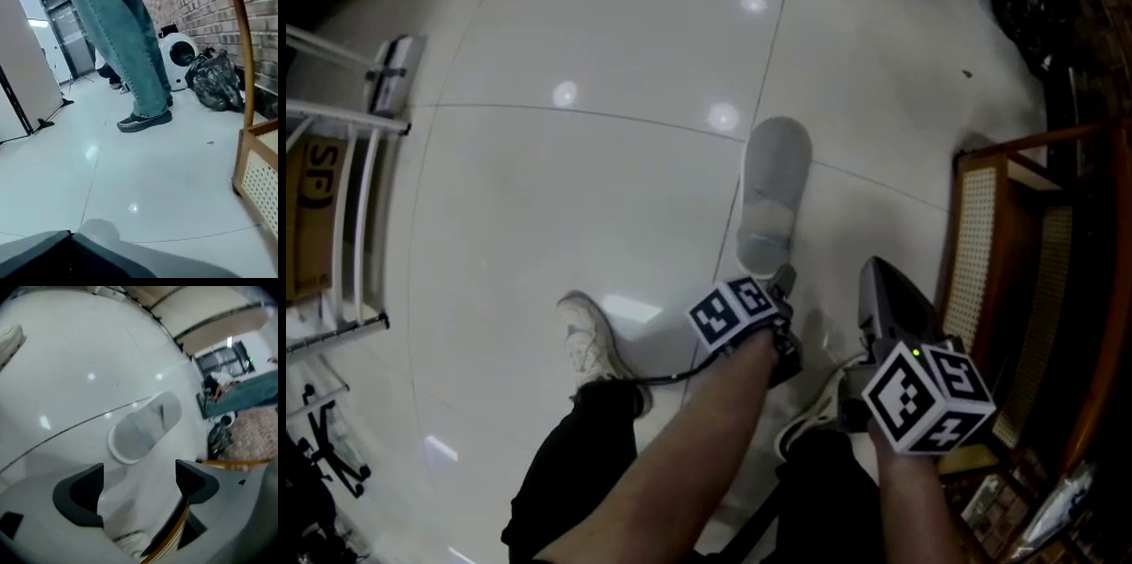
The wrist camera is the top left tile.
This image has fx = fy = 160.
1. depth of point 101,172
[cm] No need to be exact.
Estimated at 63 cm.
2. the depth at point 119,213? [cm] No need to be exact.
Maybe 45 cm.
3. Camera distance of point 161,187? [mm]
About 520 mm from the camera.
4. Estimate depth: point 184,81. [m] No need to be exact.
Close to 1.21 m.
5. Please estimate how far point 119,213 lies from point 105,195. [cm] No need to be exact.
Close to 9 cm.
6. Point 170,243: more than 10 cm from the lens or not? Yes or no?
yes
